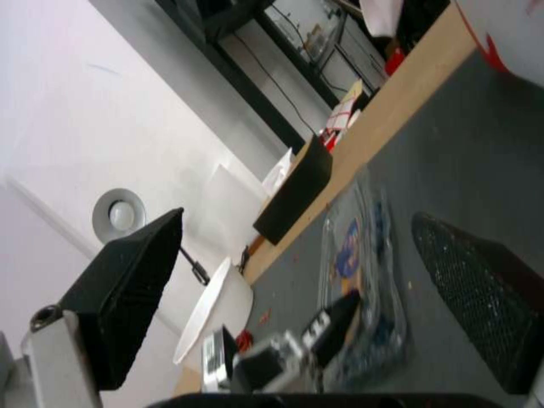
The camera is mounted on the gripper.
3D distance between the spot at (442, 134) and the spot at (171, 293) (metres):
1.19
range to the spot at (310, 119) (metres):
1.28
the spot at (281, 83) camera depth (metres):
1.24
distance the spot at (281, 83) to the spot at (526, 288) (metres):
1.25
camera proximity the spot at (526, 288) vs the spot at (171, 293):
spot at (526, 288)
